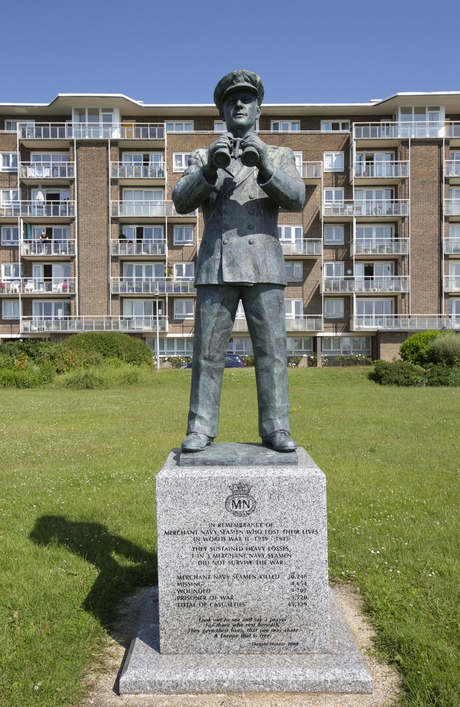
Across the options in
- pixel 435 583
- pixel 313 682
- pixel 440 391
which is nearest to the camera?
pixel 313 682

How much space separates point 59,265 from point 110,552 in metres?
41.9

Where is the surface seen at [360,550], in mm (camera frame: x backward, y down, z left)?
(-5727, 1955, -1292)

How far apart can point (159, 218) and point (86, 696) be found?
43020mm

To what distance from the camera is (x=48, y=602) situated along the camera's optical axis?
4.61 m

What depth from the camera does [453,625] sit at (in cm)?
422

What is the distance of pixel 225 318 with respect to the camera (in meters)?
4.32

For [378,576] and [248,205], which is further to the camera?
[378,576]

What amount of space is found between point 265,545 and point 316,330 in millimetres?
40522

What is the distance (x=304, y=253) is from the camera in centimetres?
4394

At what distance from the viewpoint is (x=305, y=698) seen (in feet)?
11.6

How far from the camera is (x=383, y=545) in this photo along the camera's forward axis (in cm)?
579

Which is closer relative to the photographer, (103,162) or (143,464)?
(143,464)

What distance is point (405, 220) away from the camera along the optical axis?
44007mm

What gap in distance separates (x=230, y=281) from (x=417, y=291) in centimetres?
4244

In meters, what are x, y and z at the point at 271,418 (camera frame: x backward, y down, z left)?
(-4.36, 0.49, -0.31)

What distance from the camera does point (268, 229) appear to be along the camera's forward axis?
170 inches

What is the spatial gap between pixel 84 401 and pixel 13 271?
29.6m

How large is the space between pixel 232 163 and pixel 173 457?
2.26 metres

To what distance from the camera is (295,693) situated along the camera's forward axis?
11.8ft

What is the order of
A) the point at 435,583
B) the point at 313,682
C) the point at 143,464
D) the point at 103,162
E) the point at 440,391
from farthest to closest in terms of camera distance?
the point at 103,162
the point at 440,391
the point at 143,464
the point at 435,583
the point at 313,682

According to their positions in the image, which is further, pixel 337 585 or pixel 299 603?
pixel 337 585

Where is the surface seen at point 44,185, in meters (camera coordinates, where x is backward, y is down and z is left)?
(-45.02, -13.11, 14.45)
